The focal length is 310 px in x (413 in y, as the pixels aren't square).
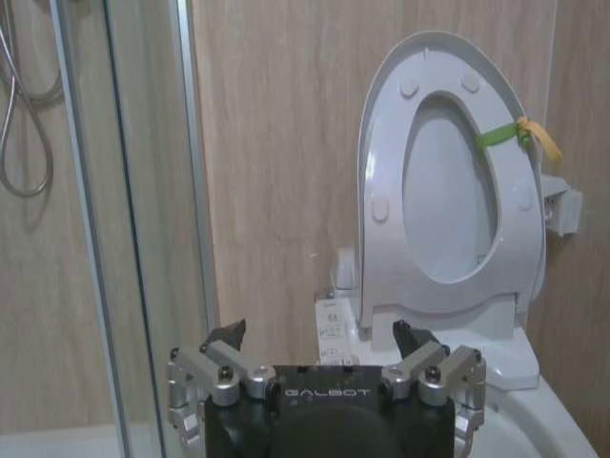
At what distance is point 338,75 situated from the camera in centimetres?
92.1

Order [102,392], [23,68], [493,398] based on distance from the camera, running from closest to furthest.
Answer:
[493,398] < [23,68] < [102,392]

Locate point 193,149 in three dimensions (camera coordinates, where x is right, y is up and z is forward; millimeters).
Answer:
(-295, 160, 809)

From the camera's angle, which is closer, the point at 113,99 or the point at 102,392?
the point at 113,99

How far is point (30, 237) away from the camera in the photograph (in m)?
0.92

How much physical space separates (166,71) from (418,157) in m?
0.65

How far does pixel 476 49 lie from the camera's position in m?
0.68

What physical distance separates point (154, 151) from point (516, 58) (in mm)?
1067

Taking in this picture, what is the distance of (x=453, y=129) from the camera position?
69.2 cm

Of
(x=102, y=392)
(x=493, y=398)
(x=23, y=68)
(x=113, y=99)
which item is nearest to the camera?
(x=113, y=99)

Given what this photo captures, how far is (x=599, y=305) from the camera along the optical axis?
0.82m

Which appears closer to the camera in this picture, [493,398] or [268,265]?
[493,398]

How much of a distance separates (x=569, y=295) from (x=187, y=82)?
47.20 inches

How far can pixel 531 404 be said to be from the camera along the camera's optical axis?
592 millimetres

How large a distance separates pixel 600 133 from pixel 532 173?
379mm

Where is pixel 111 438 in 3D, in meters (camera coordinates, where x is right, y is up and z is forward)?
(-0.625, -0.502, 0.984)

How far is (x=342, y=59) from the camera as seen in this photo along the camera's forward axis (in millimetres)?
917

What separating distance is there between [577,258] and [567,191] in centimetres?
15.1

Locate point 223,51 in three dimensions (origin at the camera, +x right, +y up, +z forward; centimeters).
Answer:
(-24.0, 39.0, 89.2)

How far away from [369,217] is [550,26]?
837mm

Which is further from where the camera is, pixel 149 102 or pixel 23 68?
pixel 23 68

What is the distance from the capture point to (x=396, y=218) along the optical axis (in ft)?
2.08

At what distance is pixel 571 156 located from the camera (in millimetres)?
897
